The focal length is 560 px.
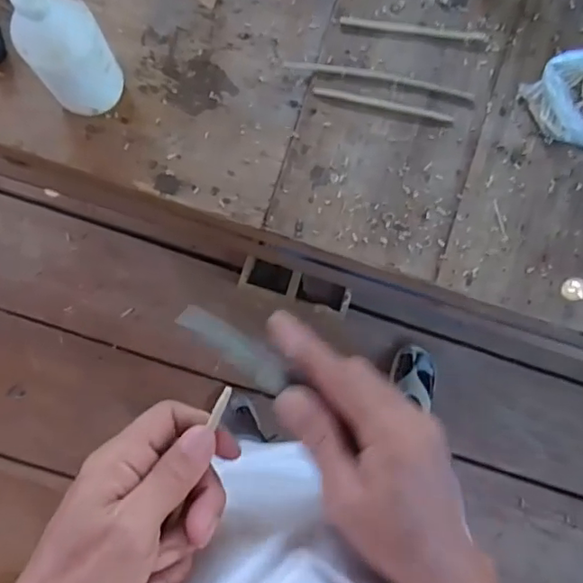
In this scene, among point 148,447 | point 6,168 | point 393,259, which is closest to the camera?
point 148,447

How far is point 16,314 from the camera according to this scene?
1.325 m

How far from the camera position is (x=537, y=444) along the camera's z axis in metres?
1.347

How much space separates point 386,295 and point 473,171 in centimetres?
67.9

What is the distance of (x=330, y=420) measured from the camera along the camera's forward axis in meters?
0.288

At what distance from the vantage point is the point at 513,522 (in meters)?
1.354

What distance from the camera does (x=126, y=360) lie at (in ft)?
4.357

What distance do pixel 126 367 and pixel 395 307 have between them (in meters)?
0.645

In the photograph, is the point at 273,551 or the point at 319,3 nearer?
the point at 273,551

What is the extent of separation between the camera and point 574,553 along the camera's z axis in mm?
1362

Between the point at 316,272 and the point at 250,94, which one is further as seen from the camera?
the point at 316,272

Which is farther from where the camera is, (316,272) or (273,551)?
(316,272)

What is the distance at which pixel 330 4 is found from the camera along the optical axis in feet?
2.107

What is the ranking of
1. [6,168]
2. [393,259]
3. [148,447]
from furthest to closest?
[6,168], [393,259], [148,447]

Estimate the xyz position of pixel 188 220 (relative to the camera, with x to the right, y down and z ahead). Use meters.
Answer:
(-0.226, -0.156, 1.251)

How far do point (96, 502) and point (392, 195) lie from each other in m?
0.462

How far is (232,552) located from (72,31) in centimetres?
44.5

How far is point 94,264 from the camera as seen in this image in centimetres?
134.7

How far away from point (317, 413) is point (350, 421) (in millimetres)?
17

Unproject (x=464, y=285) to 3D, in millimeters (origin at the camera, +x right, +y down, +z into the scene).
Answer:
(191, -7, 616)

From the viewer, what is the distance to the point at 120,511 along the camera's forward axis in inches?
10.05

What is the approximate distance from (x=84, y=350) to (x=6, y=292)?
0.223m

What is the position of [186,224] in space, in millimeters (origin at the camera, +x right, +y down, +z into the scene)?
(-231, -146, 1254)
